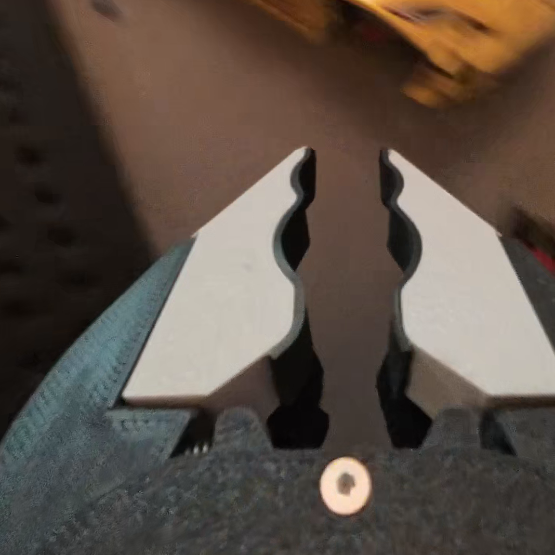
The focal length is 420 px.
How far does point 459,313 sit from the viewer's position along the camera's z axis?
0.243 feet

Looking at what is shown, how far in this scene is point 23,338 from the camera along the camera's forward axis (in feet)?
0.633

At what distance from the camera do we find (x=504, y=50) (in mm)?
145

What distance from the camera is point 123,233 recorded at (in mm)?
199

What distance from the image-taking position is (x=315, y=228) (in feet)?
0.622

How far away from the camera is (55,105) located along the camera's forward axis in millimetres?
210

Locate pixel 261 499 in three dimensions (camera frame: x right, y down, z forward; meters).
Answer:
(-0.001, 0.025, 0.055)

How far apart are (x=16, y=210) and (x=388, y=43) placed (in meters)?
0.187

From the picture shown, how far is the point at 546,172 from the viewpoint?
166 mm

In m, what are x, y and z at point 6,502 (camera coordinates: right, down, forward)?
(-0.032, 0.026, 0.065)

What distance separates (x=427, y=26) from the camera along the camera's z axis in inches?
5.52

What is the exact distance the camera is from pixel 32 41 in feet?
0.714

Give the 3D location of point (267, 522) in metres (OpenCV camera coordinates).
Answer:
(0.000, 0.026, 0.054)
